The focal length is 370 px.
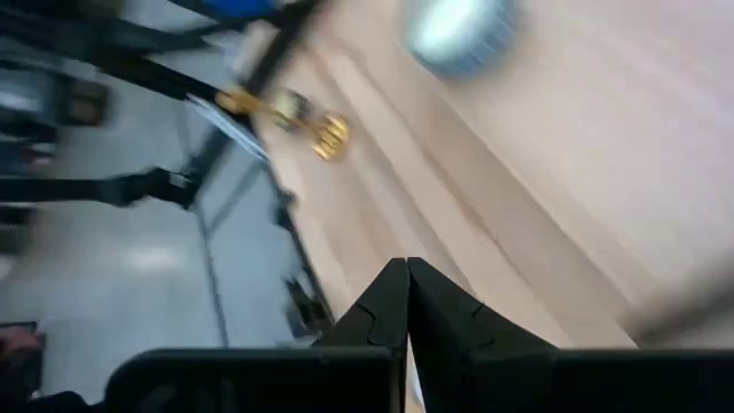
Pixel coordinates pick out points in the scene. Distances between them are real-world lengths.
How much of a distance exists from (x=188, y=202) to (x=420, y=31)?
733 millimetres

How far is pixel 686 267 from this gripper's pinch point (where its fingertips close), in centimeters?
25.8

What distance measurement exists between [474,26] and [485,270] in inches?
9.04

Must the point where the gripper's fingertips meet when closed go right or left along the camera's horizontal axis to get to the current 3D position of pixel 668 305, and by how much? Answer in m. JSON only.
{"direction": "right", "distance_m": 0.201}

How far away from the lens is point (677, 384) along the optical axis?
1.35 inches

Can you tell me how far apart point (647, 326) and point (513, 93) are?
22.8 cm

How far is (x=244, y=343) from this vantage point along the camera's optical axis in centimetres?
205.5

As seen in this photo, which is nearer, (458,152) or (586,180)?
(586,180)

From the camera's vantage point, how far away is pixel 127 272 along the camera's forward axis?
139.96 inches

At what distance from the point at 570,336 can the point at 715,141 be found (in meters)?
0.175

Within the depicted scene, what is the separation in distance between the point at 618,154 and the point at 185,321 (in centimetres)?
287.2

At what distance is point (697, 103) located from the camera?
0.865 feet

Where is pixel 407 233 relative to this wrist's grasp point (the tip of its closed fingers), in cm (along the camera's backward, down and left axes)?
(-31.5, 0.9, -3.4)

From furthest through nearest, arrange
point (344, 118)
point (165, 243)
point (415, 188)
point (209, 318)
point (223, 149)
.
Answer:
point (165, 243), point (209, 318), point (223, 149), point (344, 118), point (415, 188)

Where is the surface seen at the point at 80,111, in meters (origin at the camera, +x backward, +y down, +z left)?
(-0.260, -0.069, 0.205)

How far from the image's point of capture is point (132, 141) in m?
3.705

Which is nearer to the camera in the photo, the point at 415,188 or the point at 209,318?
the point at 415,188

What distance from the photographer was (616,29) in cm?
30.6

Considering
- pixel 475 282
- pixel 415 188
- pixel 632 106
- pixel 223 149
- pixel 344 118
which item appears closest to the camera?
pixel 632 106

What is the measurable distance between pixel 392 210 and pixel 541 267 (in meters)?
0.180

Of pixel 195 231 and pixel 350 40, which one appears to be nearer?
pixel 350 40

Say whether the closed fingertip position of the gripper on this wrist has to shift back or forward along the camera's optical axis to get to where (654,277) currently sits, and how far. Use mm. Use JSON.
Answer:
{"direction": "forward", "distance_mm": 157}

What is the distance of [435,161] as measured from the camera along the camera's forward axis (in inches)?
16.23

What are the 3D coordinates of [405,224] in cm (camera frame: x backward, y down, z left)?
(-42.8, 1.7, -4.2)

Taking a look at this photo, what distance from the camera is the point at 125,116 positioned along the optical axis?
3.956 m

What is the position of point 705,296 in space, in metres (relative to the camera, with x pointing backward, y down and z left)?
(-0.246, 0.059, -0.227)

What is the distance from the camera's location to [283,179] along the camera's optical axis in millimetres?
608
